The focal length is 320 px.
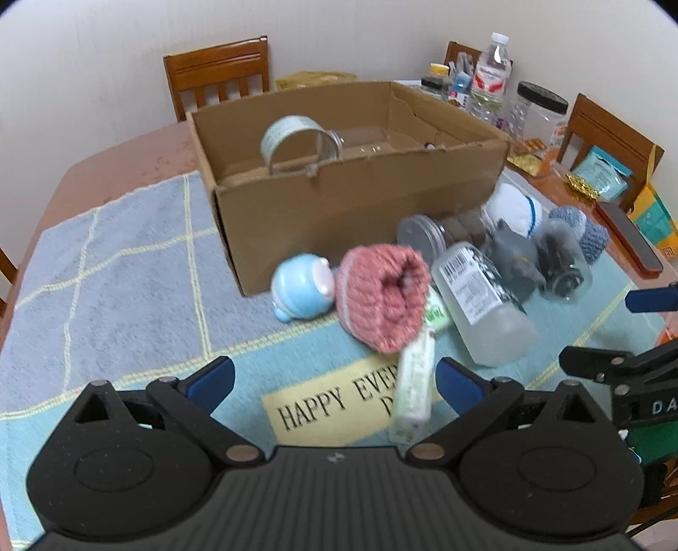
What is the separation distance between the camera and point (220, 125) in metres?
0.324

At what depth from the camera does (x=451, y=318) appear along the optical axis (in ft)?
0.731

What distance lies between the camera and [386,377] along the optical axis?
211 mm

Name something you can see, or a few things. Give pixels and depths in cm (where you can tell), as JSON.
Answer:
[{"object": "pink rolled cloth", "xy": [383, 296], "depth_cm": 17.3}, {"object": "bench", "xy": [140, 156], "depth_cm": 46.0}, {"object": "pale blue toy", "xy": [301, 288], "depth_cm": 21.3}, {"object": "cardboard box", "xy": [351, 198], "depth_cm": 22.1}, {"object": "clear jar", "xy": [360, 138]}, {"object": "frosted bottle", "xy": [483, 305], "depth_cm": 18.5}]

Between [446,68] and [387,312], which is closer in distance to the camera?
[387,312]

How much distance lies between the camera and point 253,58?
894mm

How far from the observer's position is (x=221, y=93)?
37.52 inches

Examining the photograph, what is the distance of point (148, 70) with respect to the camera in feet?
2.572

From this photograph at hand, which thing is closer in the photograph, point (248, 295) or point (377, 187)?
point (377, 187)

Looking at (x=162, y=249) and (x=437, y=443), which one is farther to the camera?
(x=162, y=249)

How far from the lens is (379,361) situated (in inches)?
8.63

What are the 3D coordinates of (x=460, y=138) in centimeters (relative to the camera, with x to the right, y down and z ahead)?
(14.7, -17.3, 32.3)

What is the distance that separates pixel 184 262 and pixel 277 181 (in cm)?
15.0

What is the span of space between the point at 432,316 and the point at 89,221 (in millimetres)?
437

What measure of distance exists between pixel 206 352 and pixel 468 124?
0.350 m

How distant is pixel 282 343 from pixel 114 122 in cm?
119.6

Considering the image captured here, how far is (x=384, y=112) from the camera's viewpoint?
1.351 ft

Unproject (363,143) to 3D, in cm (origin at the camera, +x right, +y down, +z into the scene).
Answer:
(4.2, -20.9, 43.3)
